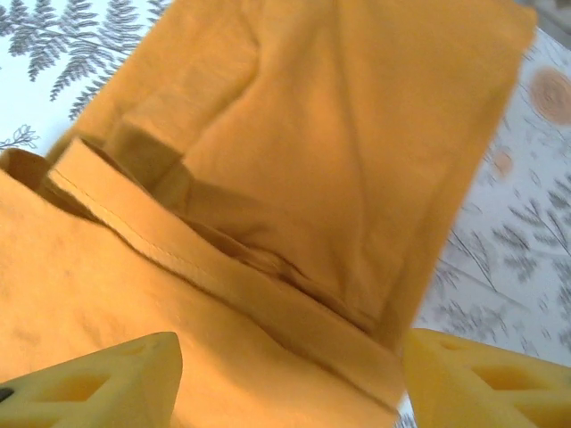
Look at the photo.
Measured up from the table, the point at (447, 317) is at 0 centimetres.
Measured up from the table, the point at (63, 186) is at 4 centimetres.
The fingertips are 7 centimetres off the table.
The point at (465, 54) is 2 centimetres above the table.
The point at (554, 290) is 0 centimetres above the table.
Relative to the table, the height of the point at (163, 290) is 4 centimetres.
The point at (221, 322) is 4 centimetres above the table.
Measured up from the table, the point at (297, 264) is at 2 centimetres.
